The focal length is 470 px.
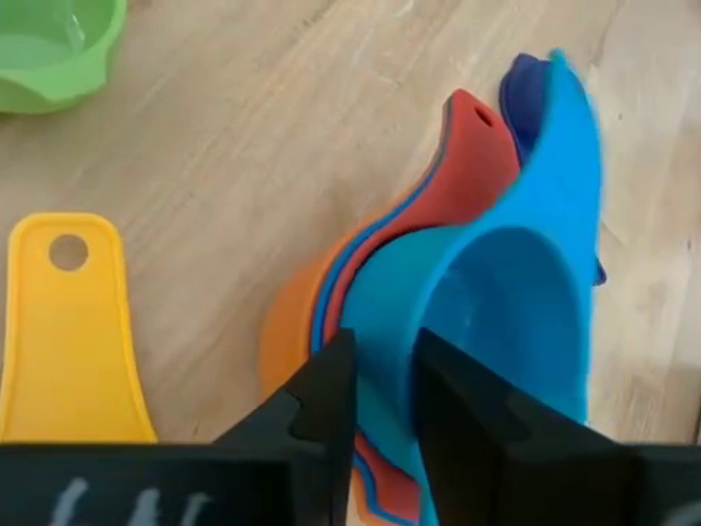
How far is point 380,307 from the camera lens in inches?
4.25

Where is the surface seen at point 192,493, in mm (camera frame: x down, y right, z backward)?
(18, -12, -36)

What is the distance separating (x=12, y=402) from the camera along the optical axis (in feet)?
0.403

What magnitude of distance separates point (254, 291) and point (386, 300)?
0.241 ft

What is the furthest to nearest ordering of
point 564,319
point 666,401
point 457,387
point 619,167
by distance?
point 619,167, point 666,401, point 564,319, point 457,387

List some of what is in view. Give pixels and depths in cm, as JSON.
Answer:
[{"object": "red cup", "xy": [457, 154], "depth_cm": 15.5}, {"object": "light blue cup", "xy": [506, 298], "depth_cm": 14.9}]

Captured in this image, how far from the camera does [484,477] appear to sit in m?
0.065

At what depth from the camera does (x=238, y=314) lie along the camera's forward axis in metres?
0.163

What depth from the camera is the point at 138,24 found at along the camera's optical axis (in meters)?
0.164

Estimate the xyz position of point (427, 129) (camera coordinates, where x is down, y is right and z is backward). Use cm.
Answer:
(-6.3, 3.6, -22.4)

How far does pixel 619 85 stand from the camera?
0.320 metres

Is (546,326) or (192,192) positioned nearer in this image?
(546,326)

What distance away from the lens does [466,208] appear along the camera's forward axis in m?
0.148

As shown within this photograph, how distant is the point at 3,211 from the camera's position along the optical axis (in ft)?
0.436

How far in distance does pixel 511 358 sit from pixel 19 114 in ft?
0.558

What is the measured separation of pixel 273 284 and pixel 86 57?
0.294ft

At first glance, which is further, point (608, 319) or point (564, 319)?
point (608, 319)

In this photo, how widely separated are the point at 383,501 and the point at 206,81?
0.151 metres
